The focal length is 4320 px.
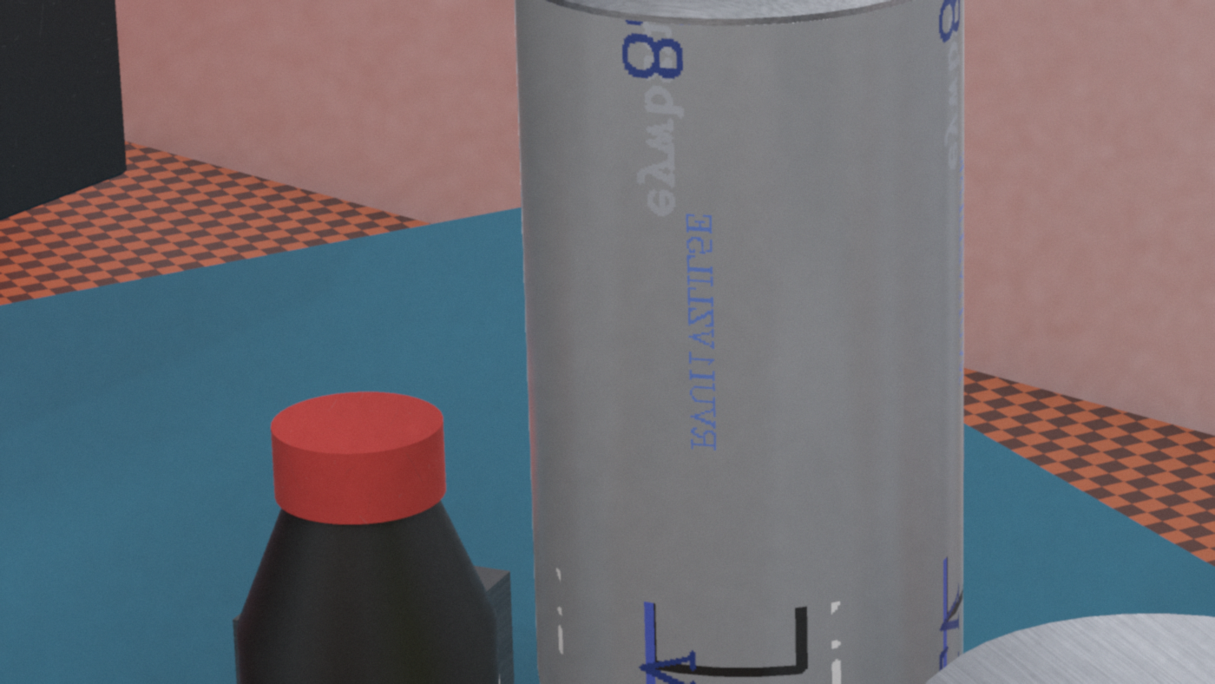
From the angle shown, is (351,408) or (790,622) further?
(351,408)

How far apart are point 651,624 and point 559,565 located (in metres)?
0.02

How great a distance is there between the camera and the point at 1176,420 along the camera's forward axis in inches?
144.43

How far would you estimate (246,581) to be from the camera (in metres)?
1.00

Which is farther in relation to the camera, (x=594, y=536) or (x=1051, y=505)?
(x=1051, y=505)

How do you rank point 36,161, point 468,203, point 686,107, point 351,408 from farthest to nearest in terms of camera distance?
1. point 468,203
2. point 36,161
3. point 351,408
4. point 686,107

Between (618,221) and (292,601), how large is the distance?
0.15m

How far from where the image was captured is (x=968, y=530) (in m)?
1.02

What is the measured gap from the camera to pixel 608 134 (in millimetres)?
615

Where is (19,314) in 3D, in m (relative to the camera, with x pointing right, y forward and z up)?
(-0.161, 1.181, 0.007)

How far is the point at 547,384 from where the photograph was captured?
2.103ft

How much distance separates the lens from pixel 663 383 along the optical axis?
2.046ft

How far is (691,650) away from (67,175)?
1.320ft

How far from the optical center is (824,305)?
619 millimetres

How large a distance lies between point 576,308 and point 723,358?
24 mm

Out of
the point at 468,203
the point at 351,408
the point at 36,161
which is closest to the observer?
the point at 351,408

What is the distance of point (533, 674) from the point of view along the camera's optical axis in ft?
3.11

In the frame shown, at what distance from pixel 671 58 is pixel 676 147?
1.3 cm

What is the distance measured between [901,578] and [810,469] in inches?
1.02

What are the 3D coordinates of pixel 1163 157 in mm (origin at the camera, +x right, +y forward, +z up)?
(463, 3601, 154)

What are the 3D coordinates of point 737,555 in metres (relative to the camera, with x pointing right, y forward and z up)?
(0.019, 0.630, -0.031)

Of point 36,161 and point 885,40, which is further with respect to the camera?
point 36,161

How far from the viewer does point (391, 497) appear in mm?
742
